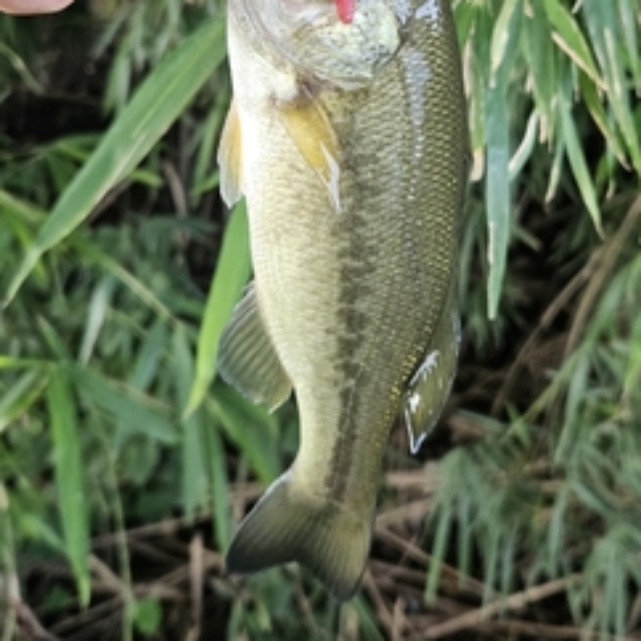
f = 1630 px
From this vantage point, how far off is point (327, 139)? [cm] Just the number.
30.4

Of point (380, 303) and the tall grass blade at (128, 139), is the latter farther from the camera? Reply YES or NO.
YES.

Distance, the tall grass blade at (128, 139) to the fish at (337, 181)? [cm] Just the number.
9.6

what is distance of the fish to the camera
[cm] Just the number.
30.7

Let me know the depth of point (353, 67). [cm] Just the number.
30.0

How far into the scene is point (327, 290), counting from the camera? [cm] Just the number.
31.5

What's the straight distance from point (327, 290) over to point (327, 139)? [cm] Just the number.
3.1

